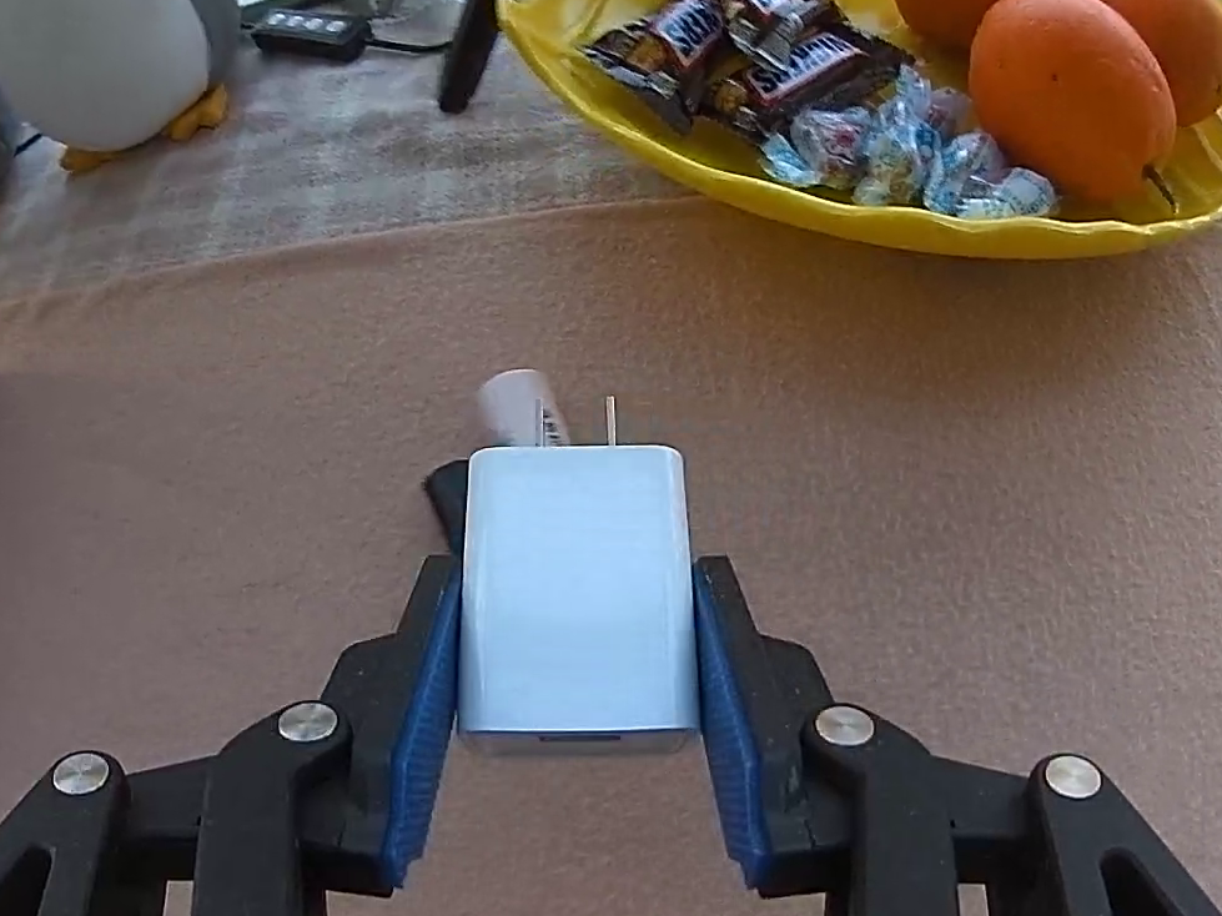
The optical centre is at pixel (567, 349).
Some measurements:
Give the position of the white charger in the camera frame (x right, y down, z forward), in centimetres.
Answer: (0.0, 2.6, 10.7)
